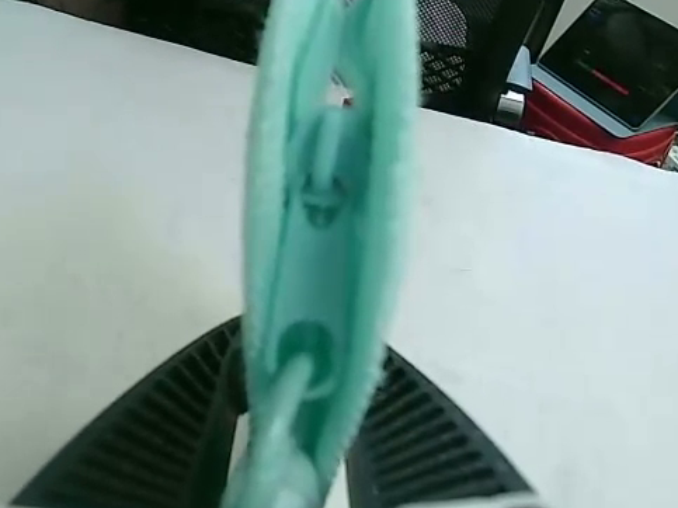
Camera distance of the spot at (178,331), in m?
Around 0.292 m.
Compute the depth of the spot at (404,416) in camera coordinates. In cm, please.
Around 10.6 cm.
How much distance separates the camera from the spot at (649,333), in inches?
Around 13.8 in.
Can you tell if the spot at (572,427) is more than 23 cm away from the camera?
Yes.
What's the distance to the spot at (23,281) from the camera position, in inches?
Around 11.6 in.
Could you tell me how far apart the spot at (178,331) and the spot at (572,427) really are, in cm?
Around 18.7 cm.
